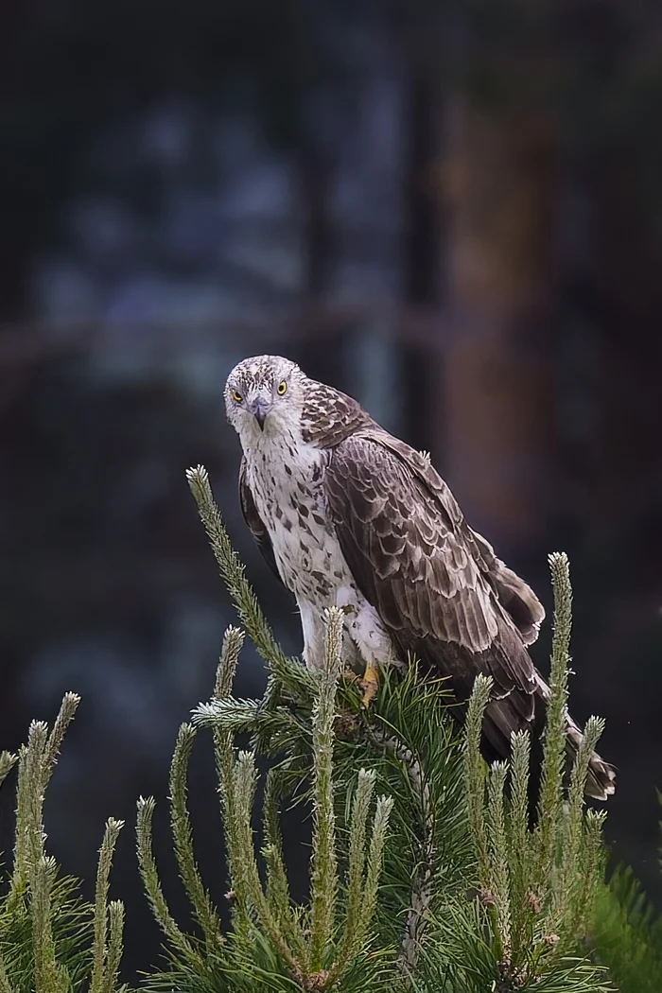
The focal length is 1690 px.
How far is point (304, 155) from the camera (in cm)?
241.7
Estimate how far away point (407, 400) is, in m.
2.395
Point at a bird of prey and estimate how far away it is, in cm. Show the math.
Location: (385, 549)
Edge pixels: (231, 374), (602, 796)
Span in the image = sqrt((602 - 231)**2 + (796 - 374)**2) = 562 px
Real span ~ 57.8 cm
Distance from the camera = focal length * real span / span in the image = 1690 * 57.8 / 562 = 173.8 cm
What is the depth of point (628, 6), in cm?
234.4
